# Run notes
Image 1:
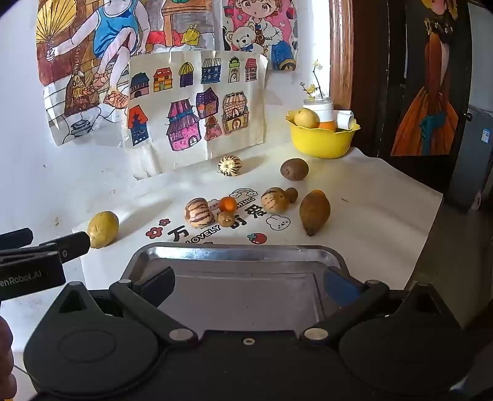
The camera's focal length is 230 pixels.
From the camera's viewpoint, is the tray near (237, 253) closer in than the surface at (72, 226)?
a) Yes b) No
a

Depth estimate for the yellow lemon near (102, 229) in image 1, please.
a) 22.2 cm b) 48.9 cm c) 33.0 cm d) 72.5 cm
c

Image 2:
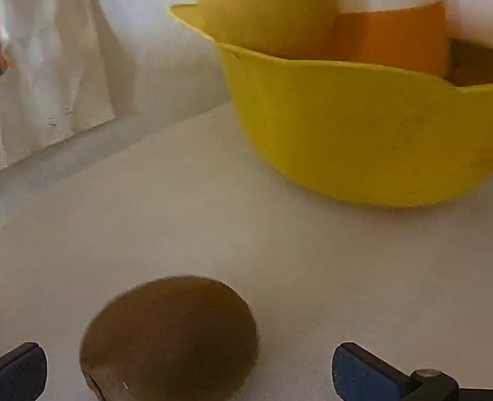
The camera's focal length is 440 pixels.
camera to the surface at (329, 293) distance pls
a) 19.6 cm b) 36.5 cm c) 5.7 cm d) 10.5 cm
a

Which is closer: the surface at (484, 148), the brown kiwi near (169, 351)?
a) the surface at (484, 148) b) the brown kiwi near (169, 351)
b

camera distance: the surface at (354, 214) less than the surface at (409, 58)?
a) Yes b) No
b

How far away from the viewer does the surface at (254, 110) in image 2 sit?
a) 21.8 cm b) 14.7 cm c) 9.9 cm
a

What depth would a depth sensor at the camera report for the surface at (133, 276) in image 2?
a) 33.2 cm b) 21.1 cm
b

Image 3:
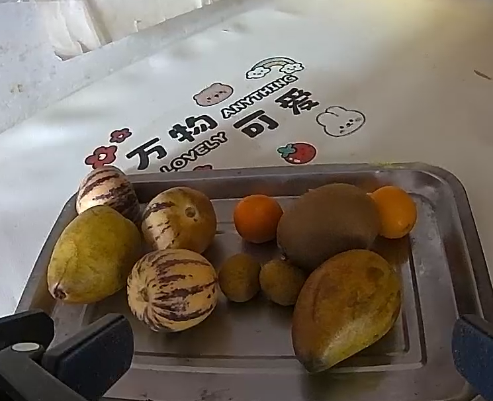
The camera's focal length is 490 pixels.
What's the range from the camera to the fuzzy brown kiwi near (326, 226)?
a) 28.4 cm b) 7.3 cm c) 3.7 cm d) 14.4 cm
a

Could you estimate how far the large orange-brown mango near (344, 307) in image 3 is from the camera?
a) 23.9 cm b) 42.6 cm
a

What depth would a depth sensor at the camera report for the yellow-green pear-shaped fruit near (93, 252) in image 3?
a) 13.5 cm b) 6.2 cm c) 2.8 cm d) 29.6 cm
d

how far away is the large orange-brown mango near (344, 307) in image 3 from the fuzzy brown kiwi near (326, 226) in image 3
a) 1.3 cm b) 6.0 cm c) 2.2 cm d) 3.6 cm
b

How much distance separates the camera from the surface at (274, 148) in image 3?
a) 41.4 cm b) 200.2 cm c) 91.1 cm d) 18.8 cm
a

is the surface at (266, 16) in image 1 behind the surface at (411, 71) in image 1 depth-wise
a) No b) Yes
a

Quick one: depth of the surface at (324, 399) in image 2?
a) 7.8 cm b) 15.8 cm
b

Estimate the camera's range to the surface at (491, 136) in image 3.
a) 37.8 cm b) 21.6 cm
a

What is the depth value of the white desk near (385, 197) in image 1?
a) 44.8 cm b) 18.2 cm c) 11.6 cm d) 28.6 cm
a

